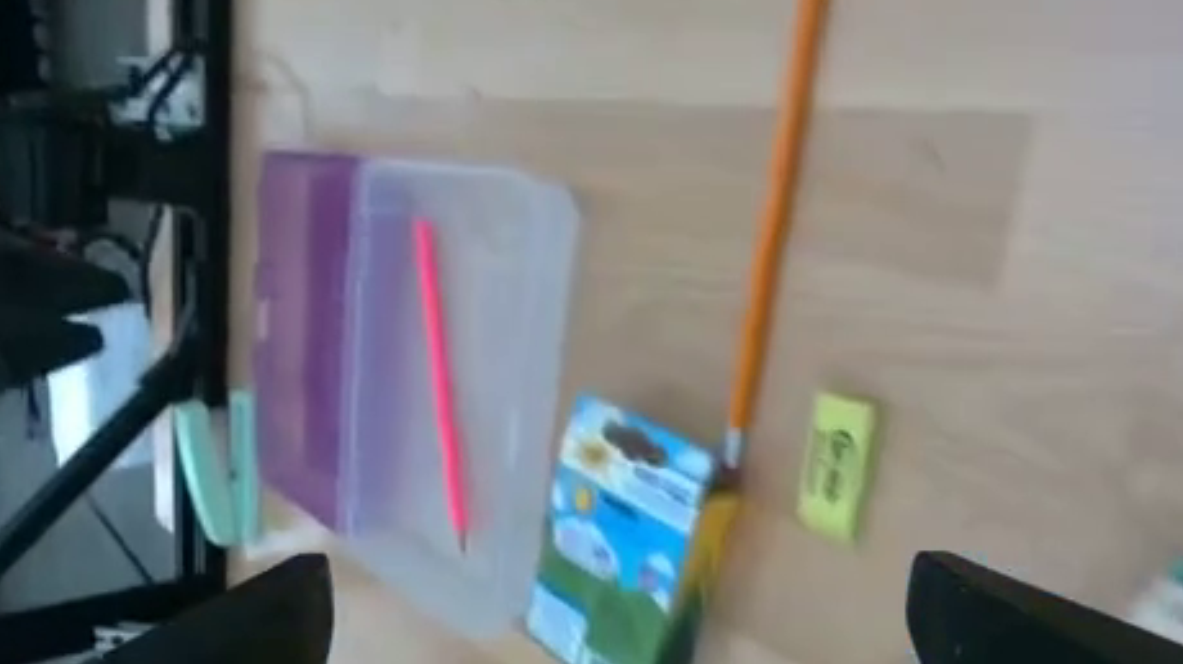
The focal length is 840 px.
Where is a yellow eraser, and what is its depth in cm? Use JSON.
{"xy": [847, 415], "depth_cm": 27.2}
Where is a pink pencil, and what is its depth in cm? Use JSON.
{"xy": [423, 227], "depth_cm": 43.6}
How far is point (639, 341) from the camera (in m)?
0.342
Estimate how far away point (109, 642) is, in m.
0.666
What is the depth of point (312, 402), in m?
0.555
